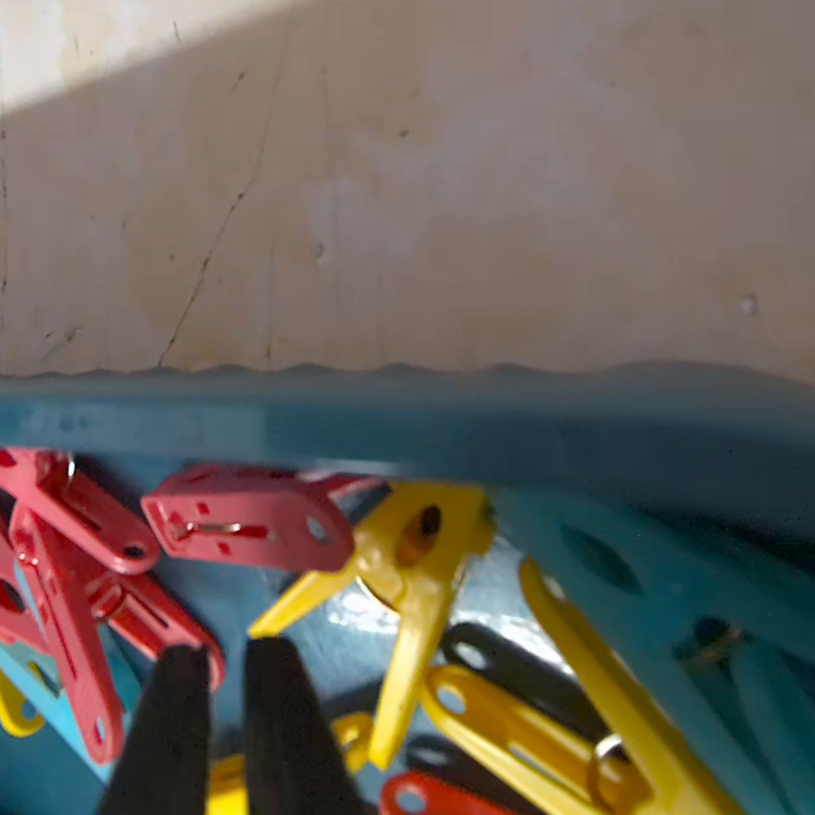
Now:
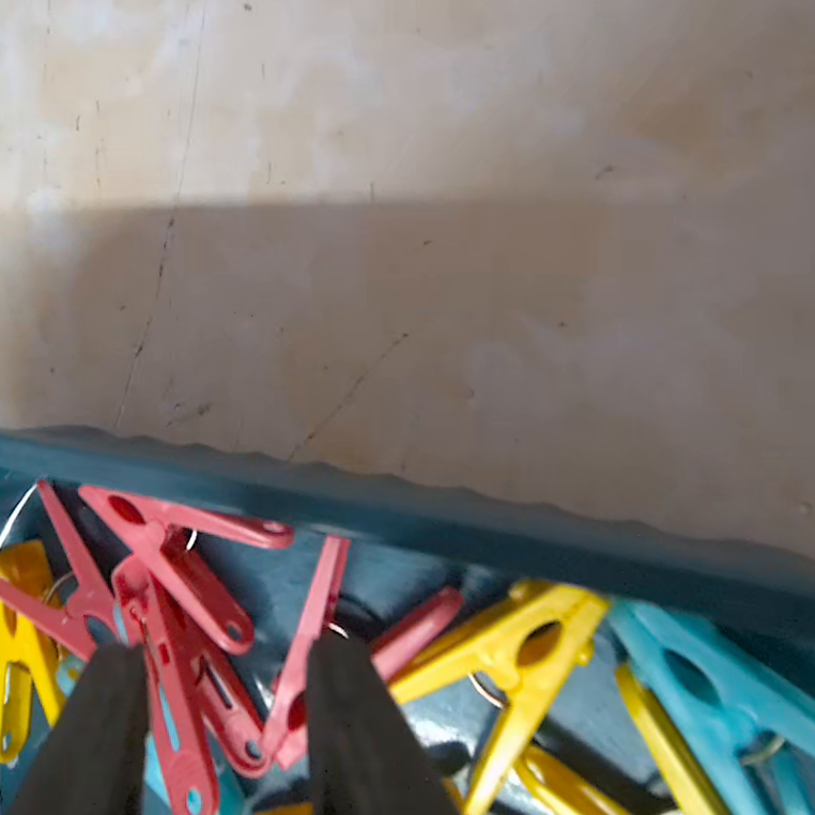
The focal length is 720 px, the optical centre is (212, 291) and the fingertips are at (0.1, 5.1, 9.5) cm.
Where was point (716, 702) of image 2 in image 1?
[637, 589]
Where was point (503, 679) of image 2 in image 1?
[385, 586]
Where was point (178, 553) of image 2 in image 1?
[58, 489]
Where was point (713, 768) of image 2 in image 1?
[647, 676]
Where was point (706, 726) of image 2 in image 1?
[630, 623]
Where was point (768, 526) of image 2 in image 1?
[700, 339]
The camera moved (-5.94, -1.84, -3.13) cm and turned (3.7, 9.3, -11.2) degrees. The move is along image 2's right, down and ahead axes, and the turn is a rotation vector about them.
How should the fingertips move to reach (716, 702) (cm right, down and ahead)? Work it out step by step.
Same point in image 1: (637, 589)
Lens distortion: small
With the camera's turn undone = (637, 589) rotated by (-3.7, -9.3, 11.2) degrees = (438, 685)
Shift in x = 438 − 716 = -278 px
Pixels from centre = 438 − 212 = 226 px
Depth = (focal length × move right − pixels from centre × move ahead) / shift = (720 × (-5.94) − 226 × (-3.13)) / (-278) = (-4276.8 − (-707.38)) / (-278) = -3569.42 / (-278) = 12.8 cm
Right of the camera ≈ 9.0 cm
Down from the camera ≈ 6.8 cm
Offset = (right, down, depth) − fingertips = (9.0, 6.8, 12.8) − (0.1, 5.1, 9.5) = (8.9, 1.7, 3.3) cm
Between the fingers? no
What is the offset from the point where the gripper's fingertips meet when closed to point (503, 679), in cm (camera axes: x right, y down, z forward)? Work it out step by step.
Same point in image 1: (385, 586)
Lens distortion: small
With the camera's turn undone = (385, 586) rotated by (-3.7, -9.3, 11.2) degrees = (204, 653)
Shift in x = 204 − 503 = -299 px
Pixels from centre = 204 − 212 = -8 px
Depth = (focal length × move right − pixels from centre × move ahead) / shift = (720 × (-5.94) − (-8) × (-3.13)) / (-299) = (-4276.8 − 25.04) / (-299) = -4301.84 / (-299) = 14.4 cm
Right of the camera ≈ 5.8 cm
Down from the camera ≈ 7.3 cm
Offset = (right, down, depth) − fingertips = (5.8, 7.3, 14.4) − (0.1, 5.1, 9.5) = (5.7, 2.2, 4.9) cm
Between the fingers? no
